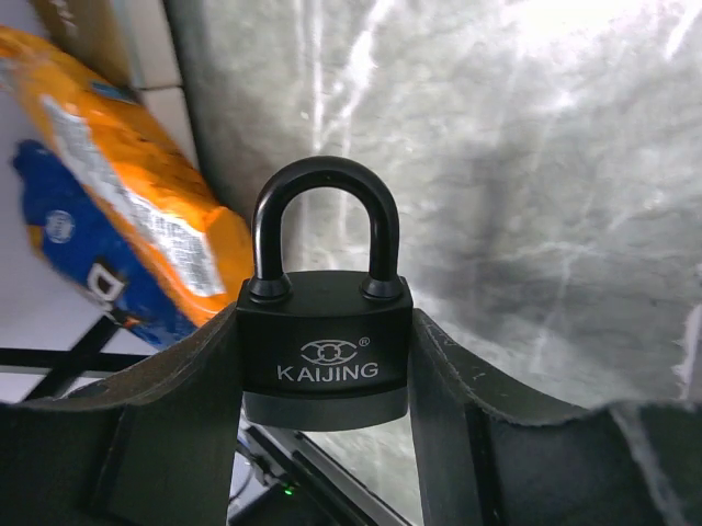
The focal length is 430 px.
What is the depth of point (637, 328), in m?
0.120
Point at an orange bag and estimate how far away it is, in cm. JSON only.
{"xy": [193, 243], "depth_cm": 20.6}
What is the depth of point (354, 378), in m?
0.133
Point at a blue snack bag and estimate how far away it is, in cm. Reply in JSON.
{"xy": [71, 232], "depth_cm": 37.6}
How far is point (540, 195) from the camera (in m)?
0.128
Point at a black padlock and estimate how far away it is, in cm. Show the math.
Position in the image: (323, 333)
Opposite edges: (324, 157), (324, 430)
Size in pixels = 430 − 157 = 273 px
True size ≈ 8.5 cm
Depth = focal length × true size / size in pixels = 430 × 8.5 / 273 = 13.4 cm
